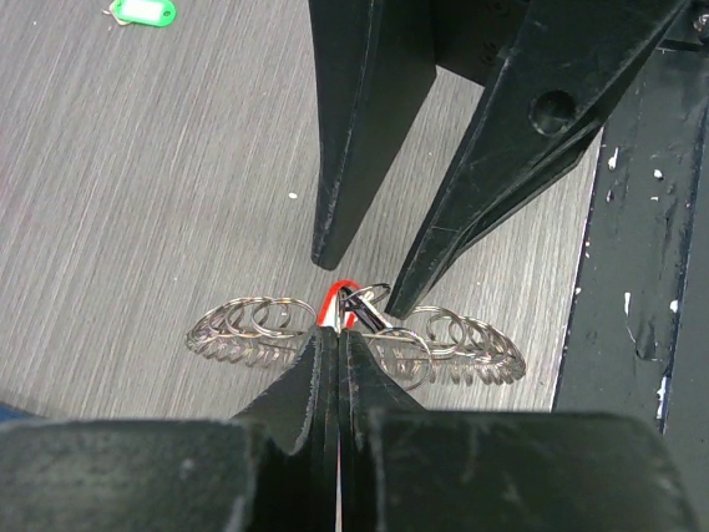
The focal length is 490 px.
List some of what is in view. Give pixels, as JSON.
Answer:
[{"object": "keyring", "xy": [241, 328]}, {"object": "red key", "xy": [332, 298]}]

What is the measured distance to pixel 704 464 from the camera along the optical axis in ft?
0.89

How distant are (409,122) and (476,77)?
2.5cm

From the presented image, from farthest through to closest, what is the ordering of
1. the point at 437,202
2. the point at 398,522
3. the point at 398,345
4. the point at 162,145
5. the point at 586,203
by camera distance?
1. the point at 162,145
2. the point at 586,203
3. the point at 398,345
4. the point at 437,202
5. the point at 398,522

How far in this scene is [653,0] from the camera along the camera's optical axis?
74 mm

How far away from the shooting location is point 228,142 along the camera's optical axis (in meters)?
0.34

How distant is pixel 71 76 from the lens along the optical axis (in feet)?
1.20

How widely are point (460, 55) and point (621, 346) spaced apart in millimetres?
220

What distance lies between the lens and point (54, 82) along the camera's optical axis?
36.5 centimetres

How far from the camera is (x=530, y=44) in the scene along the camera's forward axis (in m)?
0.09

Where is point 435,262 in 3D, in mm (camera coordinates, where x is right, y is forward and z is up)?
(22, 133, 1)

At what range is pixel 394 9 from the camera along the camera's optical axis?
0.360ft

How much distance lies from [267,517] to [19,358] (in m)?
0.35

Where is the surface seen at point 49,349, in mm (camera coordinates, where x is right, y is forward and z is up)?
(-202, 317, -55)

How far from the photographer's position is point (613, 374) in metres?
0.29

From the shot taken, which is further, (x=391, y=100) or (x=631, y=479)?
(x=391, y=100)

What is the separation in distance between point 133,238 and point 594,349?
0.30 meters

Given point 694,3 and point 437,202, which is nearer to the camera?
point 437,202
